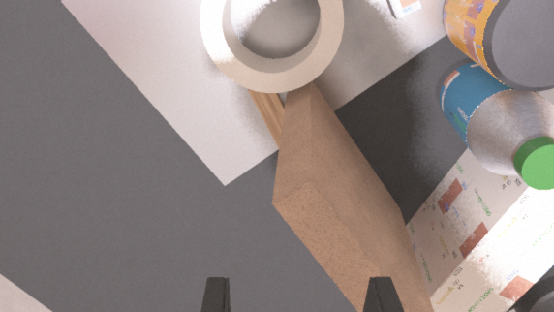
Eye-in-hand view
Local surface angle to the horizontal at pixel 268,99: 0 degrees
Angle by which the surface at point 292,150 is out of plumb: 0 degrees
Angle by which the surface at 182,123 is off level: 0 degrees
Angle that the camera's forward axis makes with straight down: 24 degrees
